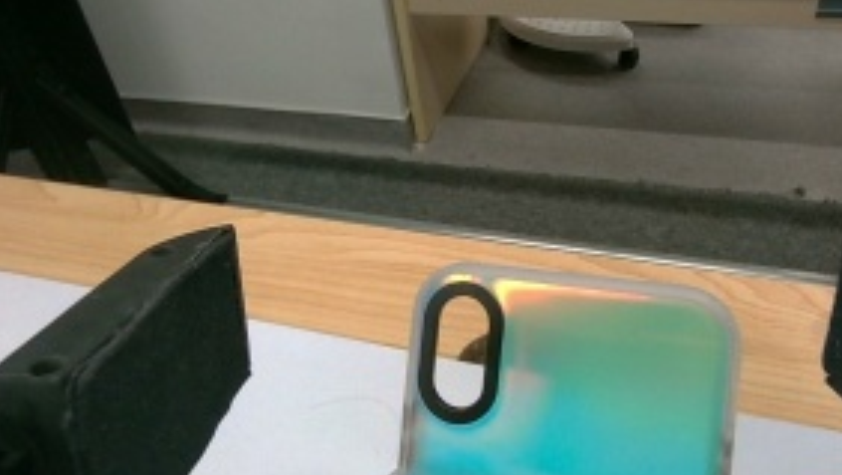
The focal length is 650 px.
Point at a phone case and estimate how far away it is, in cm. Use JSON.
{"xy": [562, 473], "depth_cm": 14.3}
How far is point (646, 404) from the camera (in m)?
0.139
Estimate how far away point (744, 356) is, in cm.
29.1
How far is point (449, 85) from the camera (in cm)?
167.7
